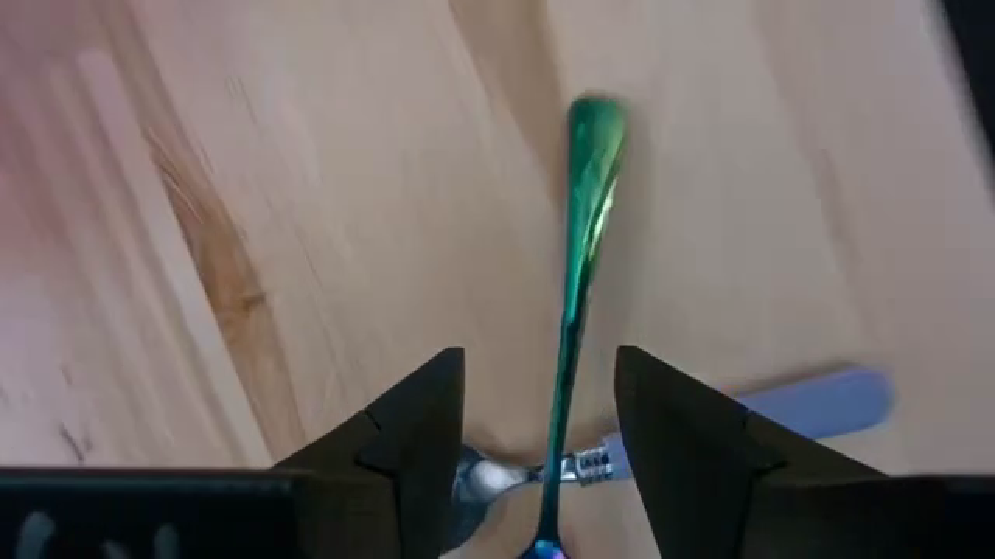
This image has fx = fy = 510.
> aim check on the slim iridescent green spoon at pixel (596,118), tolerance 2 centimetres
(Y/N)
N.
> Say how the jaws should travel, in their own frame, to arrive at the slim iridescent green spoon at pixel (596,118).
Right: 1.6 centimetres; up: 5.1 centimetres; forward: 5.0 centimetres.
